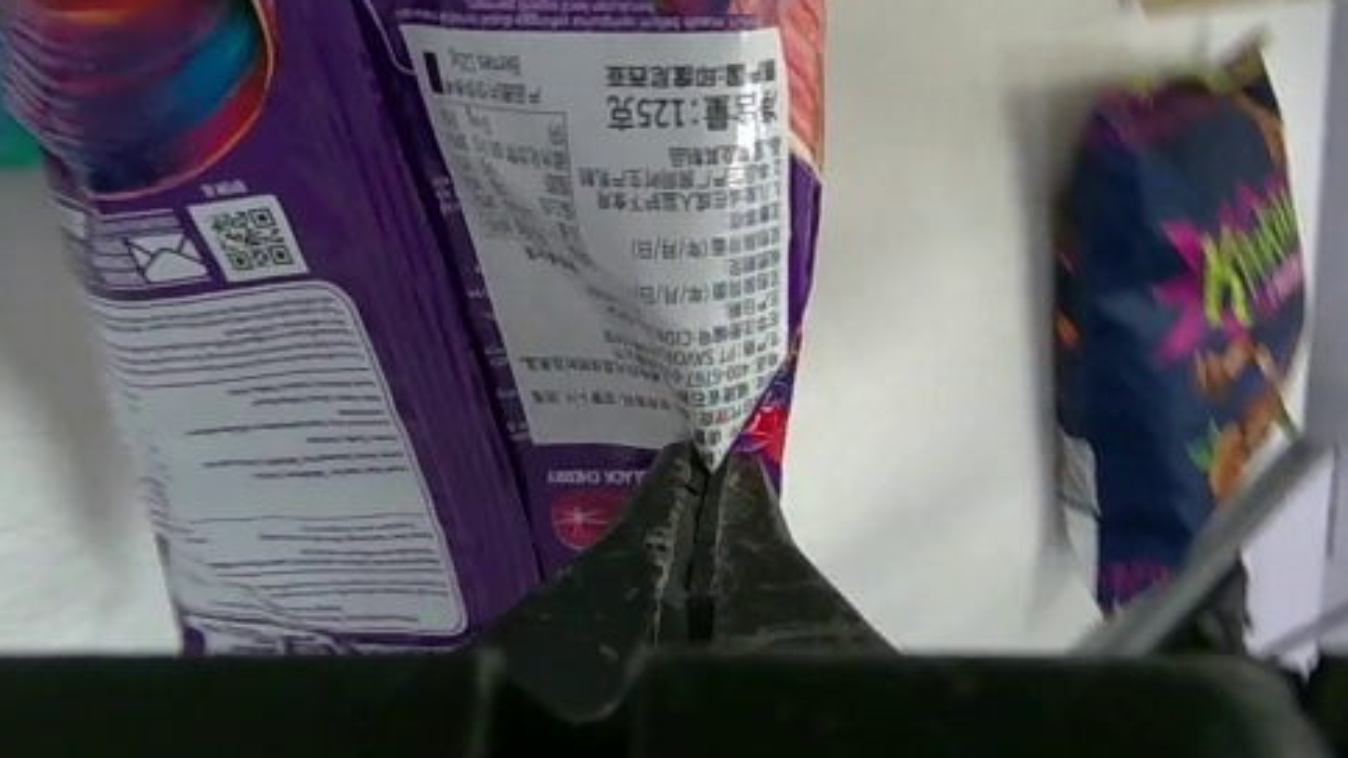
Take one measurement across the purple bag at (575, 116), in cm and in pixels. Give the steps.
Real size ≈ 5.0 cm
Opposite edges: (401, 124), (819, 107)
Size in the image = √((819 - 401)² + (124 - 107)²) = 418 px
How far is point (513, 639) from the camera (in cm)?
8.2
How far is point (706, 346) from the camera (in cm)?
13.1
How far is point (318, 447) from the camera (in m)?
0.156
